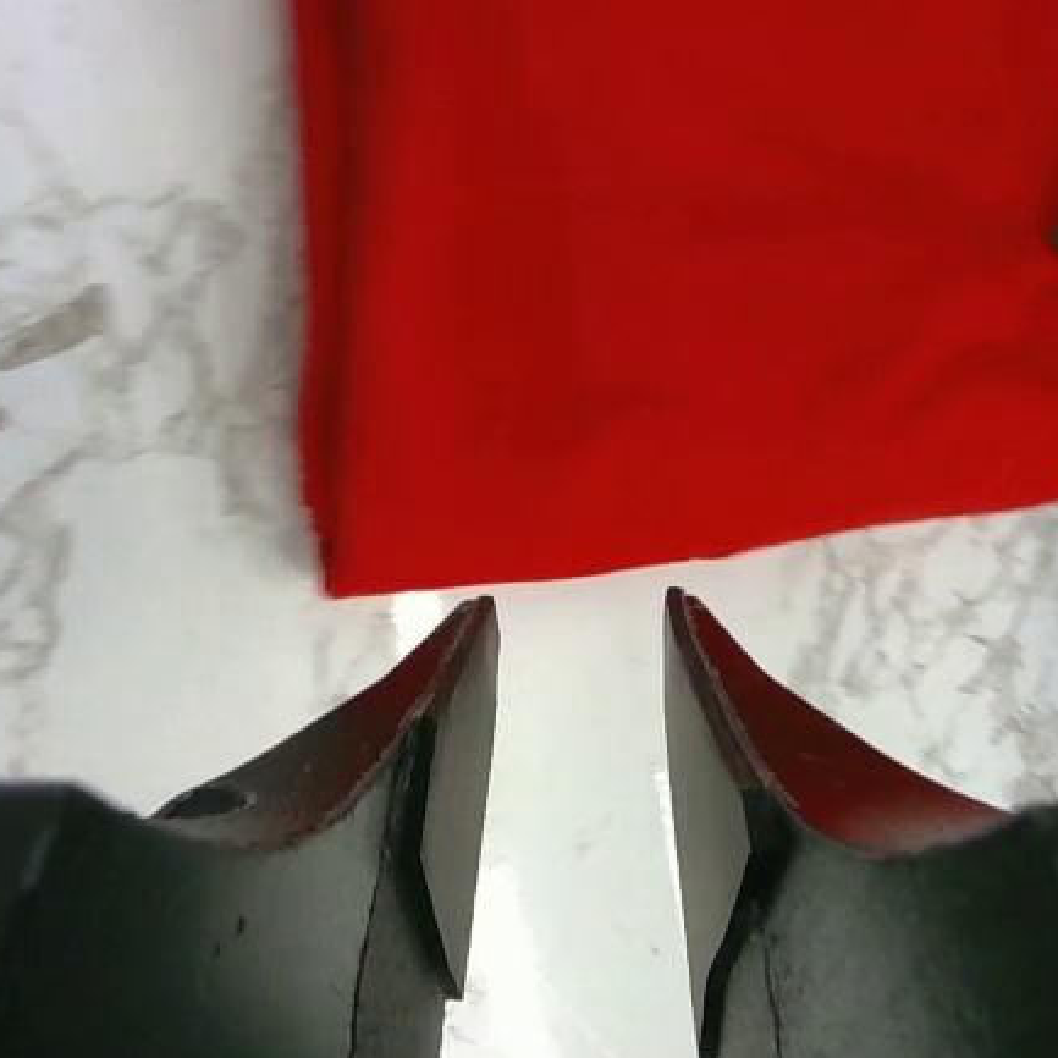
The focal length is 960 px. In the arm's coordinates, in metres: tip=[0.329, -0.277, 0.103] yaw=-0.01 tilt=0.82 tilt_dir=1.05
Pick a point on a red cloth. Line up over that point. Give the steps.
Red cloth: pixel (687, 204)
Spot straight below the gripper: (420, 530)
Offset right in the image ≈ 0.068 m
Offset up in the image ≈ 0.074 m
Image right, in the arm's axes = (cos(yaw), sin(yaw)) = (cos(-0.01), sin(-0.01)) = (1.000, -0.010)
Image up, in the arm's axes = (-sin(yaw), cos(yaw)) = (0.010, 1.000)
Move = offset right × image right + offset up × image up = 0.068 × (1.000, -0.010) + 0.074 × (0.010, 1.000) = (0.069, 0.073) m
Goal = tip + move = (0.329, -0.277) + (0.069, 0.073) = (0.398, -0.204) m
Length of the move = √(0.069² + 0.073²) = 0.100 m
Lined up already (within 0.02 m)? 0.100 ≥ 0.02, so no
